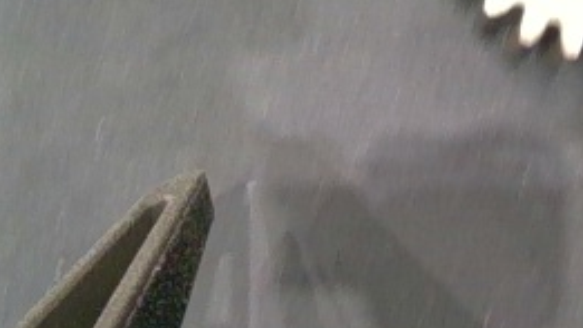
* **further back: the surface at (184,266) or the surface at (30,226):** The surface at (30,226)
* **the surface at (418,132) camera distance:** 15.3 cm
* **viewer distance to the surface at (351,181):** 15.4 cm
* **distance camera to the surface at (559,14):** 12.7 cm
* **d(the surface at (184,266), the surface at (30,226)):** 5.4 cm
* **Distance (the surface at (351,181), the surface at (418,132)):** 1.8 cm
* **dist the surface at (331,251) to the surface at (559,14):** 6.6 cm
